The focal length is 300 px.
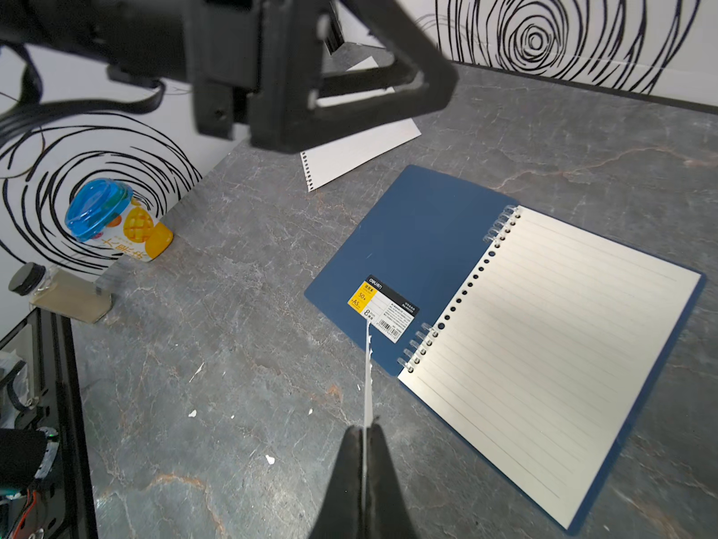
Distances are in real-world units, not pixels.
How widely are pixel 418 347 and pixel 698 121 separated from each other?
1.114 ft

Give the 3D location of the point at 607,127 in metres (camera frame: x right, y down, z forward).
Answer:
(0.267, -0.142, 0.318)

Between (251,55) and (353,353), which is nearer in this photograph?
(251,55)

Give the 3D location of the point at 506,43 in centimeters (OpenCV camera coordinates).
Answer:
(21.1, -30.0, 42.5)

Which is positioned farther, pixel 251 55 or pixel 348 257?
pixel 348 257

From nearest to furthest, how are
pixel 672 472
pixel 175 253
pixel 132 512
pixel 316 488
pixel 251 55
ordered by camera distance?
1. pixel 251 55
2. pixel 672 472
3. pixel 316 488
4. pixel 132 512
5. pixel 175 253

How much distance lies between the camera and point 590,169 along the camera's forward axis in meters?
0.304

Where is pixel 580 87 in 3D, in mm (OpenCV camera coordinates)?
(269, -205, 359)

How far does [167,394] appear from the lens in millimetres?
366

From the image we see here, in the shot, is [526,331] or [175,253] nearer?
[526,331]

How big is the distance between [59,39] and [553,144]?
1.306ft

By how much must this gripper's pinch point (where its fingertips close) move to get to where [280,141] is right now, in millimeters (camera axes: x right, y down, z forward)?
(-31, -95, 18)

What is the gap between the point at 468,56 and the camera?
478mm

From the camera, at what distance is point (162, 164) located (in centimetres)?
58.2

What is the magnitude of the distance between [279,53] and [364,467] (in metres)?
0.116

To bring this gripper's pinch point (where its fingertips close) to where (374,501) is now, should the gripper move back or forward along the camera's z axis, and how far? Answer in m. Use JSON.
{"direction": "back", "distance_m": 0.031}

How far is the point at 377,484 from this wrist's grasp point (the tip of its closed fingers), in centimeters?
2.7

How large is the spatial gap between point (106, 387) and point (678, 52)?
76.4 centimetres

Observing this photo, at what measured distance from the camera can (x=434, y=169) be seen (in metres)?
0.379

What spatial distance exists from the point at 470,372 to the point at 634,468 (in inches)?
4.44

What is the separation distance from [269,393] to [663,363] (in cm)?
33.6

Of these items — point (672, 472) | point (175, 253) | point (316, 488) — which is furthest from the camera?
point (175, 253)

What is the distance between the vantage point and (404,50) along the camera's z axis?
11.4 centimetres

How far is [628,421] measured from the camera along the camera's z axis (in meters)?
0.207

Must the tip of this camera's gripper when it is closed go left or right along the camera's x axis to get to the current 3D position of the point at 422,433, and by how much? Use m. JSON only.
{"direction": "right", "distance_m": 0.051}

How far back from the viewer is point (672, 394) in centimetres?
20.6

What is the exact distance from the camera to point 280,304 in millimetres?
367
